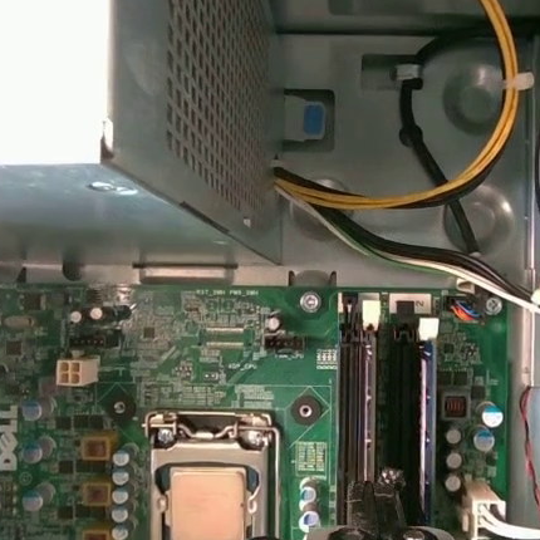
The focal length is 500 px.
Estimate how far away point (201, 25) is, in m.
0.093
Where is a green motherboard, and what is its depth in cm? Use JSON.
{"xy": [111, 412], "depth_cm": 19.9}
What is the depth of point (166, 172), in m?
0.076
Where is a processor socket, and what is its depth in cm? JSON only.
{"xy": [214, 494], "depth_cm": 19.3}
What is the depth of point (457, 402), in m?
0.192
